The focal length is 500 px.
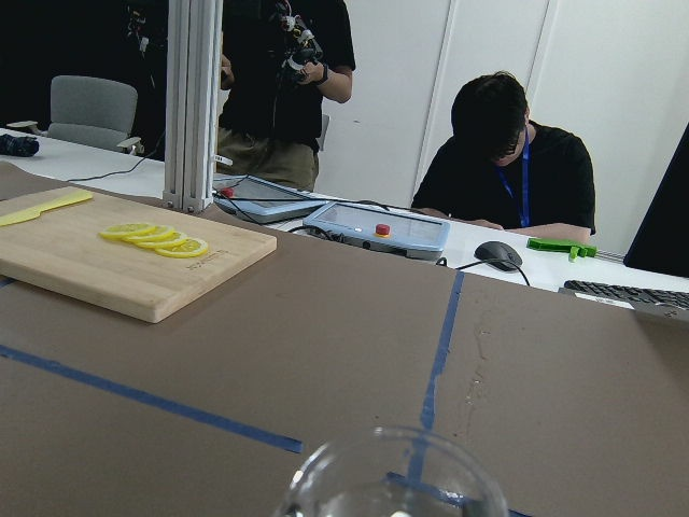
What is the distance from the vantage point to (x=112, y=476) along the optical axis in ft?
0.892

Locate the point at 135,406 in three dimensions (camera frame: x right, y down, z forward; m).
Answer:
(-0.139, 0.099, 0.327)

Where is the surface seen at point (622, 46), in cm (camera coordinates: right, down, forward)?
(120.5, -91.4, 215.9)

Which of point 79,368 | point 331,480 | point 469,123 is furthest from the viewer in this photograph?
point 469,123

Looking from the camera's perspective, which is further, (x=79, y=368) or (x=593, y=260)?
(x=593, y=260)

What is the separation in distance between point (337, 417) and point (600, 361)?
28.4 cm

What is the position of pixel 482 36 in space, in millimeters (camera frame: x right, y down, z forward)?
(629, -1013, 2284)

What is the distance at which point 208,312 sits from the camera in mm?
460

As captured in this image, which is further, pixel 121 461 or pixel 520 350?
pixel 520 350

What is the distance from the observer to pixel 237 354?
1.318 feet

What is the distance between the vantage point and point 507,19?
224.0cm

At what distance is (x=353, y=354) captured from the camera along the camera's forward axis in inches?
16.81

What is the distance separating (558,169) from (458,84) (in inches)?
43.05

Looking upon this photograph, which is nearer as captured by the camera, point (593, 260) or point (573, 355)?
point (573, 355)

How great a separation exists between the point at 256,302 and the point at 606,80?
2280mm

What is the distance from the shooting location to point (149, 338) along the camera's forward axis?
40.6 centimetres

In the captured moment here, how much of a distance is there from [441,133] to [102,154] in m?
1.567

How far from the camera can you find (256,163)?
1.727 metres

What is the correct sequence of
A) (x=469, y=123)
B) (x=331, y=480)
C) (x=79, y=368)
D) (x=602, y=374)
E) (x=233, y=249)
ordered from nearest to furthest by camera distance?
1. (x=331, y=480)
2. (x=79, y=368)
3. (x=602, y=374)
4. (x=233, y=249)
5. (x=469, y=123)

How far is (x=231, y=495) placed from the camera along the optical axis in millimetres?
272

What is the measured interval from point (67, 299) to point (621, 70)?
2.433m

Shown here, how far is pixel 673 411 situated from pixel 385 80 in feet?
7.450

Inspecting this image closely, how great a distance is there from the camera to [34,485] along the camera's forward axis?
26.0cm
